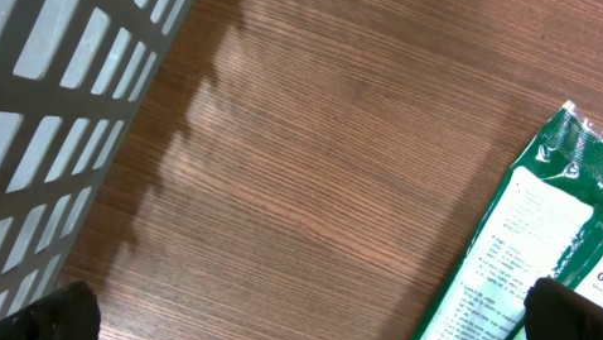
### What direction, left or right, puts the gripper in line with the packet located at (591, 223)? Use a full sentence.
To reach the packet located at (591, 223), the hand has to go right.

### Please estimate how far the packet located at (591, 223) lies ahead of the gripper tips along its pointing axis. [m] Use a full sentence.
The fingertips would draw even with the packet located at (591, 223) after a forward move of 0.133 m.

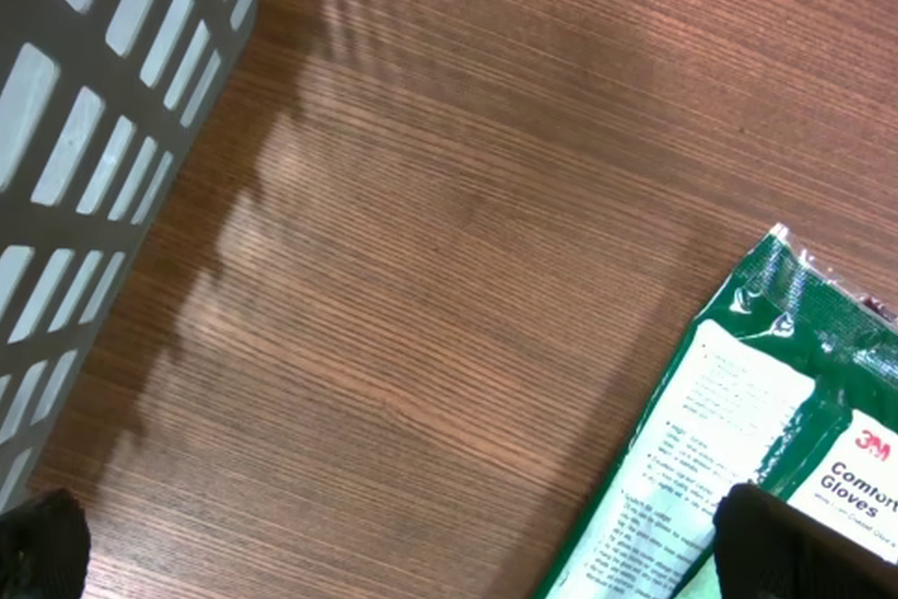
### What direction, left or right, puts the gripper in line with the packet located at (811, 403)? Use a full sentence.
To reach the packet located at (811, 403), the hand has to go right.

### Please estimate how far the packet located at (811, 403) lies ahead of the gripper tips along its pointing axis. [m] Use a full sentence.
The fingertips would draw even with the packet located at (811, 403) after a forward move of 0.133 m.

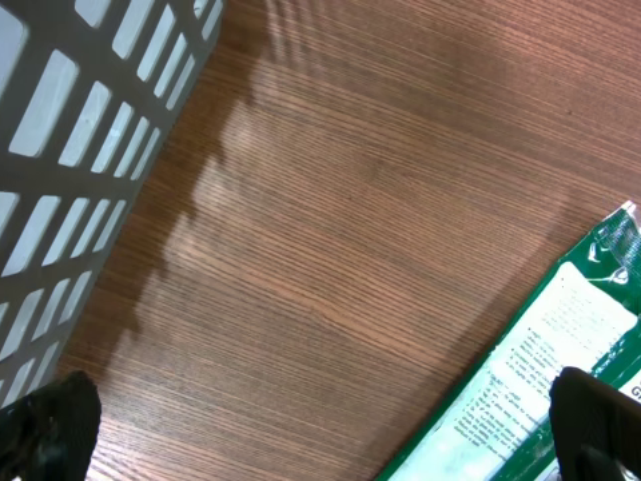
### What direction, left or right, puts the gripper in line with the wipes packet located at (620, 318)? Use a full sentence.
To reach the wipes packet located at (620, 318), the hand has to go right.

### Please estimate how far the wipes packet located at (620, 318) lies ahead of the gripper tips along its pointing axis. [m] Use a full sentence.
The fingertips would draw even with the wipes packet located at (620, 318) after a forward move of 0.132 m.

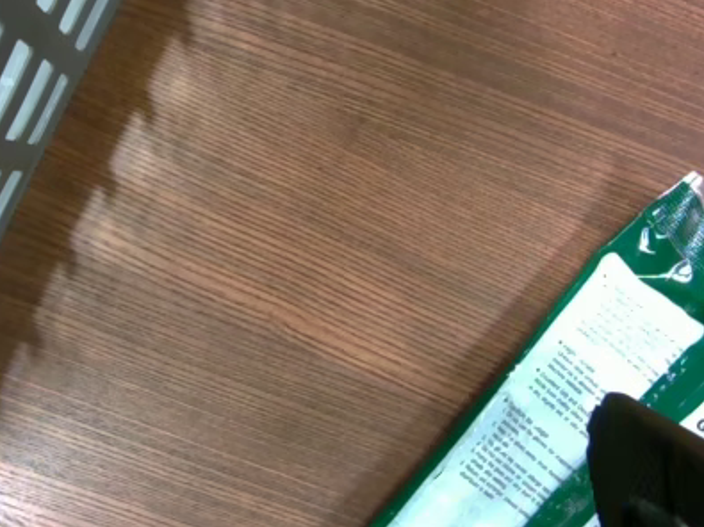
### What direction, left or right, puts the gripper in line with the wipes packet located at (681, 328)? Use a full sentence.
To reach the wipes packet located at (681, 328), the hand has to go right.

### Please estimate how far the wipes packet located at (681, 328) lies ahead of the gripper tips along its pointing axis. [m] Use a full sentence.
The fingertips would draw even with the wipes packet located at (681, 328) after a forward move of 0.132 m.

